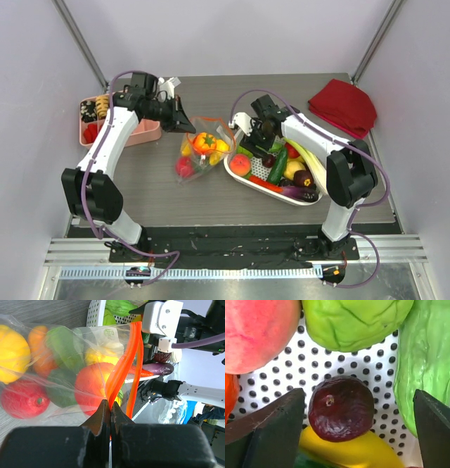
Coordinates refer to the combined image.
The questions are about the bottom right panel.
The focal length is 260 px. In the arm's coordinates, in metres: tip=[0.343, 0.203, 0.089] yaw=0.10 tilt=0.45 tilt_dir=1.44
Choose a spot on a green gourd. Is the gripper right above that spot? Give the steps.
Green gourd: pixel (428, 356)
Where the gripper would land: (350, 350)
Offset right in the picture ≈ 0.047 m
Offset up in the picture ≈ 0.011 m (measured in the arm's xy plane; from this camera angle, the point appears below the landing spot)
Picture right, in the arm's axes = (cos(yaw), sin(yaw)) = (cos(0.10), sin(0.10)) = (0.995, 0.100)
Picture up, in the arm's axes = (-sin(yaw), cos(yaw)) = (-0.100, 0.995)
Move = offset right × picture right + offset up × picture up = 0.047 × (0.995, 0.100) + 0.011 × (-0.100, 0.995) = (0.046, 0.016) m
New position = tip + move = (0.343, 0.203) + (0.046, 0.016) = (0.389, 0.219) m
Length of the move = √(0.046² + 0.016²) = 0.049 m
Lined up (within 0.02 m)? 0.049 ≥ 0.02, so no
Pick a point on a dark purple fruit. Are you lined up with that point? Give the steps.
Dark purple fruit: pixel (342, 408)
Where the gripper would land: (350, 350)
Offset right in the picture ≈ -0.009 m
Offset up in the picture ≈ -0.029 m
Picture right, in the arm's axes = (cos(yaw), sin(yaw)) = (cos(0.10), sin(0.10)) = (0.995, 0.100)
Picture up, in the arm's axes = (-sin(yaw), cos(yaw)) = (-0.100, 0.995)
Move = offset right × picture right + offset up × picture up = -0.009 × (0.995, 0.100) + (-0.029) × (-0.100, 0.995) = (-0.006, -0.030) m
New position = tip + move = (0.343, 0.203) + (-0.006, -0.030) = (0.337, 0.173) m
Length of the move = √((-0.006)² + (-0.030)²) = 0.031 m
Lined up (within 0.02 m)? 0.031 ≥ 0.02, so no
